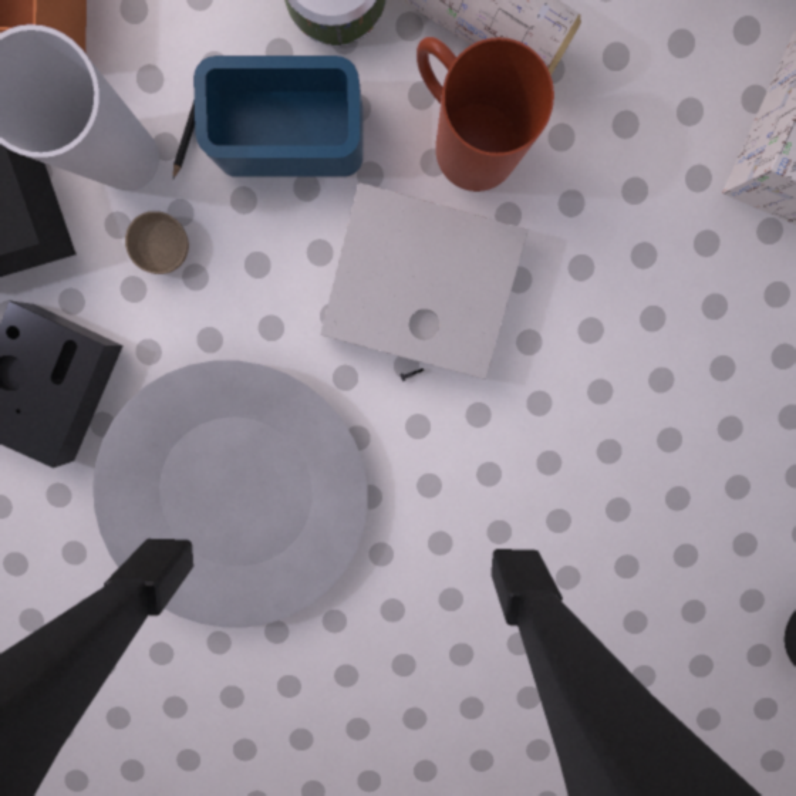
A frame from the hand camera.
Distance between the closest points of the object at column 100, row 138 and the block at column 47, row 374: 4.7 in
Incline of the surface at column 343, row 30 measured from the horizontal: 89 degrees
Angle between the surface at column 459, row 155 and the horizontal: 88 degrees
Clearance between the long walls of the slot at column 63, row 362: 0.5 in
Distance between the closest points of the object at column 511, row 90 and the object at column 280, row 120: 1.8 in
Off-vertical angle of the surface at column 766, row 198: 0 degrees
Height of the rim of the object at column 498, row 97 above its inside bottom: 3.2 in
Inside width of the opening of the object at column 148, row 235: 1.9 in
